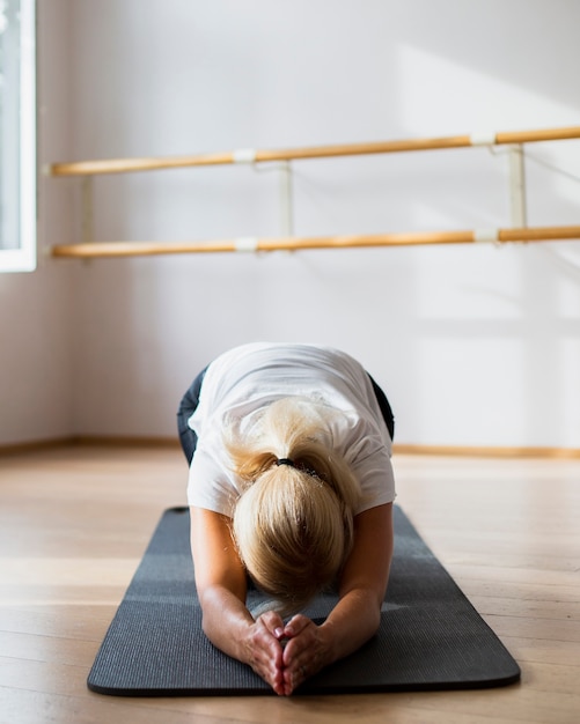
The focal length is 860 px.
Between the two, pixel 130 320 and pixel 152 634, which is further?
pixel 130 320

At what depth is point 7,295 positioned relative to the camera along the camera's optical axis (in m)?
3.41

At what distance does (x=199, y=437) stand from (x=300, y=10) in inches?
99.1

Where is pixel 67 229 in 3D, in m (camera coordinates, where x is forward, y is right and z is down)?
(3.75, -0.97, -0.58)

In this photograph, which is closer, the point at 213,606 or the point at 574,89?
the point at 213,606

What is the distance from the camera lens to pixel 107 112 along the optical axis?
3.70 meters

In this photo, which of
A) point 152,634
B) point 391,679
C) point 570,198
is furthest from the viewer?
point 570,198

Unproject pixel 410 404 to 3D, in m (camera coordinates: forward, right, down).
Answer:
(3.32, 0.47, 0.16)

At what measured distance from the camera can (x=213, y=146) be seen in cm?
356

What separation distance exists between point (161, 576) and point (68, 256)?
2.14 meters

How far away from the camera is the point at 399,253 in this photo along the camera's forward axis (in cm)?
333

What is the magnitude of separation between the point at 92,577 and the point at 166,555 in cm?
20

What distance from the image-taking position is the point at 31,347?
140 inches

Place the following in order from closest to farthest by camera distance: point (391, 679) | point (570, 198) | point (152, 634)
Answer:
1. point (391, 679)
2. point (152, 634)
3. point (570, 198)

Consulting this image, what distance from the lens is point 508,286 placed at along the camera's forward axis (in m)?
3.21

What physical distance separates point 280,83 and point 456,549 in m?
2.29

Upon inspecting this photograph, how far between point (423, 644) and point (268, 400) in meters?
0.45

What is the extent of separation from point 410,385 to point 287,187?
91cm

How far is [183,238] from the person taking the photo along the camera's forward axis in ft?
11.8

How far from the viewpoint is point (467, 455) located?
3232 millimetres

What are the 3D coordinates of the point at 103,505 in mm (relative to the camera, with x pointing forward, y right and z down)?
(2328, -505, 391)

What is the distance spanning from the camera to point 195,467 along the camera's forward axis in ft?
4.26

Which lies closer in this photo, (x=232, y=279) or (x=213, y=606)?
(x=213, y=606)
